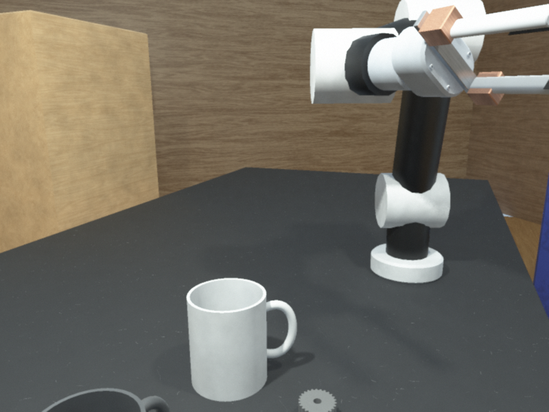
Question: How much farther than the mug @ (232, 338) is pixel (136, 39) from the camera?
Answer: by 3.3 feet

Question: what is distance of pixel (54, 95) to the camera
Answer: It's about 3.8 feet away.

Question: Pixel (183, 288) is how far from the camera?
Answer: Somewhere near 2.5 feet.

